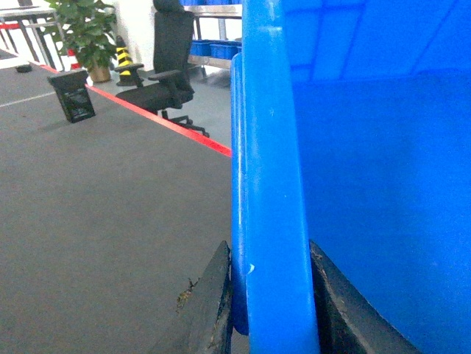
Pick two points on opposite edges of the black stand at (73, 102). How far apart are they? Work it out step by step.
Real size ≈ 14.4 cm
Edges: (66, 72), (78, 121)
Apparent size = √((78 - 66)² + (121 - 72)²) = 50 px
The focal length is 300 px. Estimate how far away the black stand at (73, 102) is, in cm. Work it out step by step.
Distance from the camera = focal length · real size / apparent size = 300 · 14.4 / 50 = 86.4 cm
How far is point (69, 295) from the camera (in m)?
0.398
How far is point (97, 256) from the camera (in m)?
0.456
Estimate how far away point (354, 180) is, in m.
0.249
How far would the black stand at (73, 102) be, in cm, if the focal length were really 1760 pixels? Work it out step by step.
Distance from the camera = focal length · real size / apparent size = 1760 · 14.4 / 50 = 506.9 cm
